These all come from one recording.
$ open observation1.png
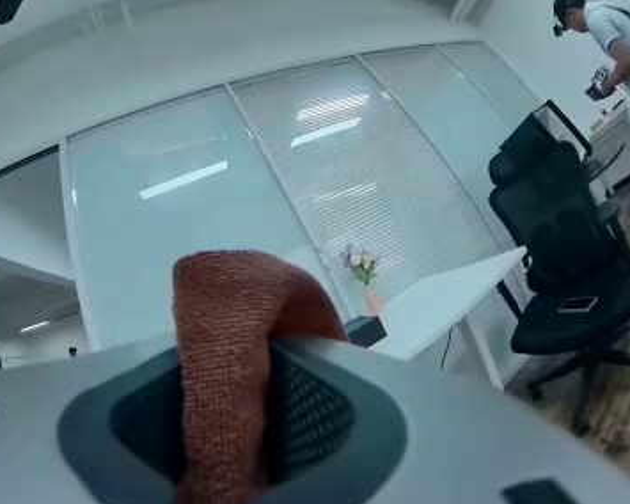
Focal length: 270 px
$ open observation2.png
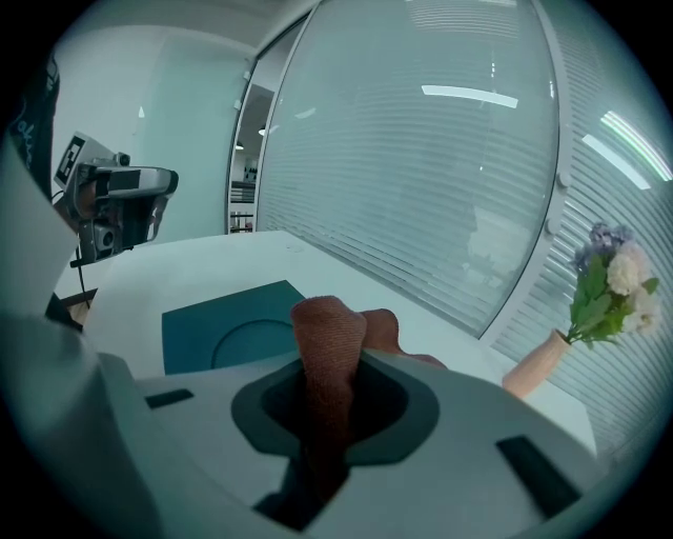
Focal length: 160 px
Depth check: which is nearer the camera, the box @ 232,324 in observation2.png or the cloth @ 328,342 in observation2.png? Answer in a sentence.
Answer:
I'd say the cloth.
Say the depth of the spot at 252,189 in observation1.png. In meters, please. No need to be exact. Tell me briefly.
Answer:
1.4 metres.
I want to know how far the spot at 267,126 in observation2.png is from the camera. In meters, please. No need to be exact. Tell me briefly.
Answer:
0.7 metres, roughly.
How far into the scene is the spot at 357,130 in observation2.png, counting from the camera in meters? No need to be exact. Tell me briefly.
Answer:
Somewhere near 0.4 metres.
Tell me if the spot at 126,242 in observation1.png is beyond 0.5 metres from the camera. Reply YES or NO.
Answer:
YES
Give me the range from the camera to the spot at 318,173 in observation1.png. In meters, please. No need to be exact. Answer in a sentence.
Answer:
It's 1.5 metres away.
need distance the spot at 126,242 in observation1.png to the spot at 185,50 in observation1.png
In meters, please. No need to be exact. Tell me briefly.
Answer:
Around 1.6 metres, point to point.
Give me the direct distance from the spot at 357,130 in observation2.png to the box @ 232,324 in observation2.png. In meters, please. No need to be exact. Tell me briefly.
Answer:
Best guess: 0.6 metres.
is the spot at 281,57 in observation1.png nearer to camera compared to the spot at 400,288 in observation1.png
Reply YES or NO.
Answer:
NO
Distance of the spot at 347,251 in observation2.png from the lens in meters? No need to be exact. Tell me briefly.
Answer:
Somewhere near 0.5 metres.
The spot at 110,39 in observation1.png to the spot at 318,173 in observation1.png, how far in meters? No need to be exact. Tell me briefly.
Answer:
About 2.1 metres.
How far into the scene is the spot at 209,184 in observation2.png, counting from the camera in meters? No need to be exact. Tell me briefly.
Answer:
1.2 metres or so.
